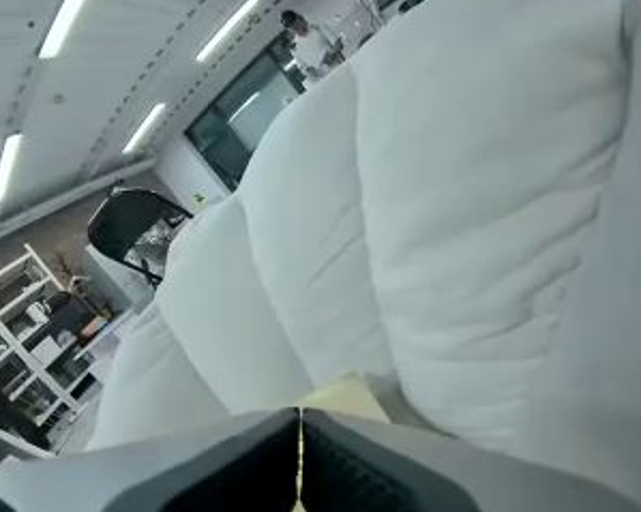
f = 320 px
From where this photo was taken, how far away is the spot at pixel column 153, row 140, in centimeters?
490.6 cm
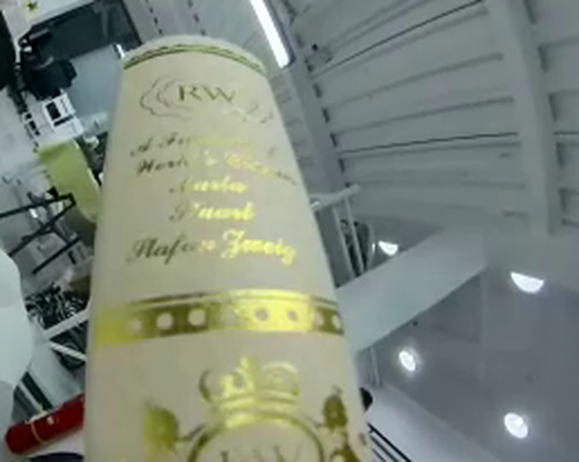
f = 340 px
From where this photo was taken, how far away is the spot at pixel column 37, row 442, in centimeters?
97.4 cm
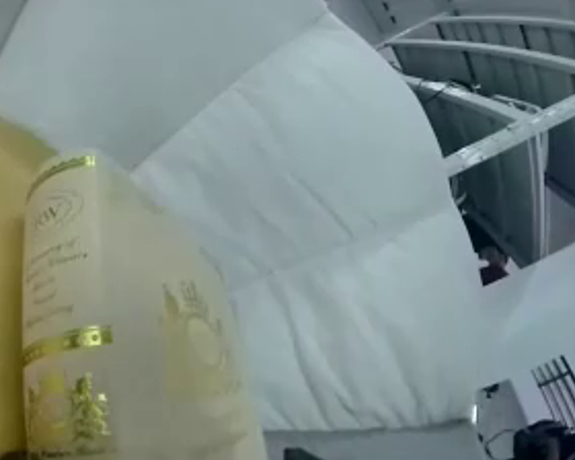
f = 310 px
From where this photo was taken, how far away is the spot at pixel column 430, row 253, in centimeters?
35.5 cm
